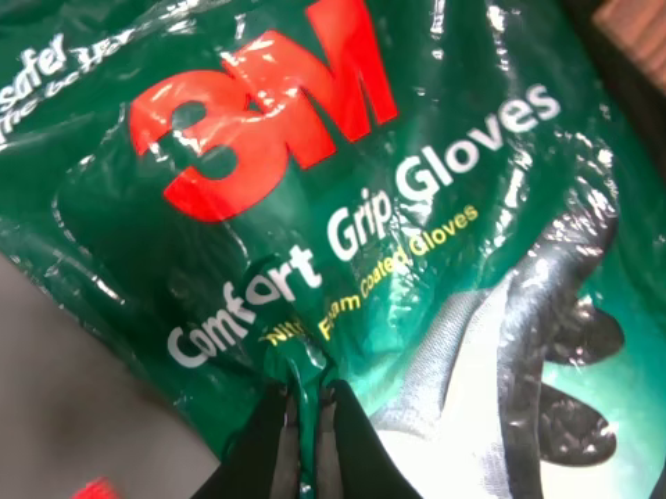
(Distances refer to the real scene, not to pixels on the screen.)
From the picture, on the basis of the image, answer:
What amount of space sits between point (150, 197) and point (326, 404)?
81 millimetres

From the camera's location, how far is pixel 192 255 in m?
0.130

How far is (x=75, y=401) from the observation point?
12.3 centimetres

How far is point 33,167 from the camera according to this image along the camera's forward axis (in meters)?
0.133

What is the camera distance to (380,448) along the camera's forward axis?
0.067m

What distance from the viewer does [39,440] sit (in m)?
0.120

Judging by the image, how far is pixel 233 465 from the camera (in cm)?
6.1

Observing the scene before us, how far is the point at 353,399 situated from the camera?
0.085m

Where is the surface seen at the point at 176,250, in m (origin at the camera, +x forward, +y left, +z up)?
(0.130, 0.046, 0.000)

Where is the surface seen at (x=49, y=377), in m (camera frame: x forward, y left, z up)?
(0.124, 0.082, -0.037)

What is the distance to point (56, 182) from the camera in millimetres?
133

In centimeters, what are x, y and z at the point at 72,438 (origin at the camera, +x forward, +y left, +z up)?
(12.1, 7.3, -5.3)

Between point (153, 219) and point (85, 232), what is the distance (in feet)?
0.070

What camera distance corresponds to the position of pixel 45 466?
0.390 ft
